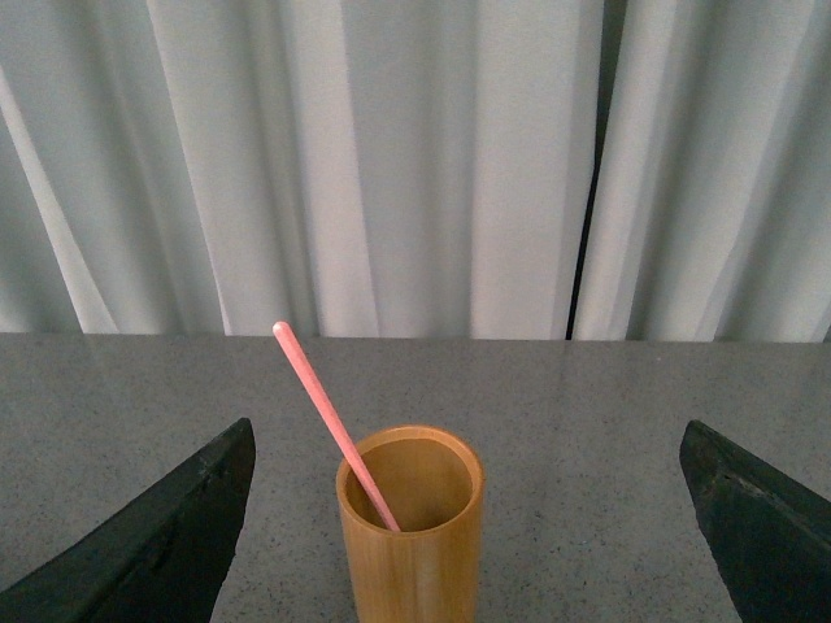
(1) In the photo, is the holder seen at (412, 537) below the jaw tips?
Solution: Yes
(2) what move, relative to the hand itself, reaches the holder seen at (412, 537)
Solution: 10 millimeters to the left, 144 millimeters down, 84 millimeters forward
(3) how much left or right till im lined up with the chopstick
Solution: 50 millimeters to the left
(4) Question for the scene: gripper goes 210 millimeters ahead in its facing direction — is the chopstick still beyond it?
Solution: No
